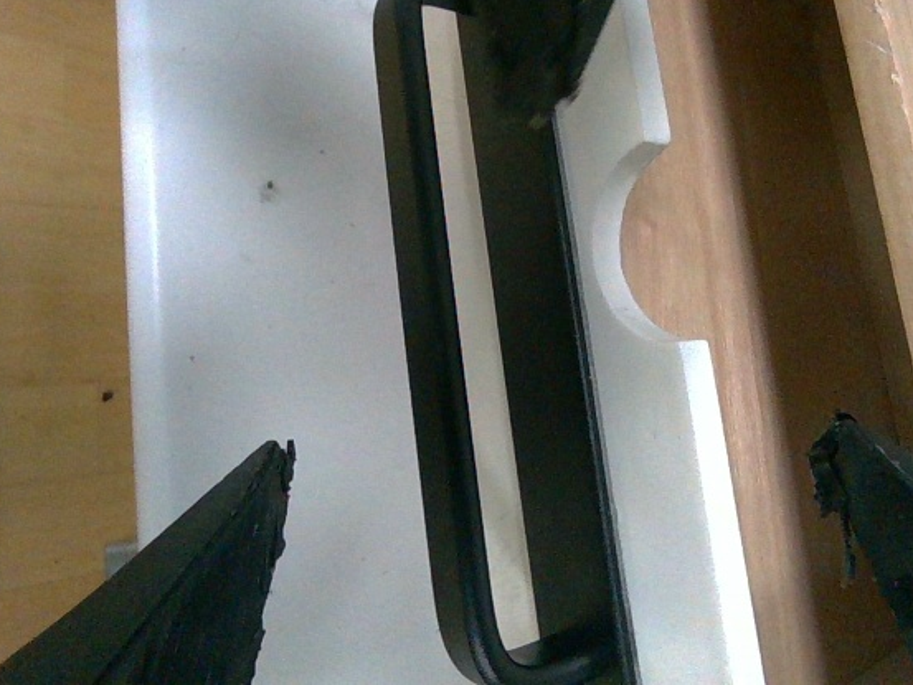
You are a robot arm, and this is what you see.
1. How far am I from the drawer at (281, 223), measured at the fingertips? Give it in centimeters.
Around 22.2 centimeters, I'd say.
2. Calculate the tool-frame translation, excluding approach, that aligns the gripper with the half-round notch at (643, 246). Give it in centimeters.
It's 4.8 centimeters right and 2.9 centimeters down in the gripper's frame.
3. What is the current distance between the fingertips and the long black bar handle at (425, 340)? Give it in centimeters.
The gap is 4.4 centimeters.
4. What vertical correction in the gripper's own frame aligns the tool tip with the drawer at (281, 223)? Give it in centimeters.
In the gripper's own frame, the vertical correction needed to align with the drawer at (281, 223) is 4.9 centimeters down.
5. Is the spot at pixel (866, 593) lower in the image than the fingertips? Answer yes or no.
Yes.
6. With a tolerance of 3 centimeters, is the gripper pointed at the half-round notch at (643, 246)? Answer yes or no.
No
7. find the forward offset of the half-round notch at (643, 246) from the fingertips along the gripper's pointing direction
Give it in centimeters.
Around 12.9 centimeters forward.
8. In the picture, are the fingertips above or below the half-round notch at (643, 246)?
The fingertips appear below the half-round notch at (643, 246) in the picture.
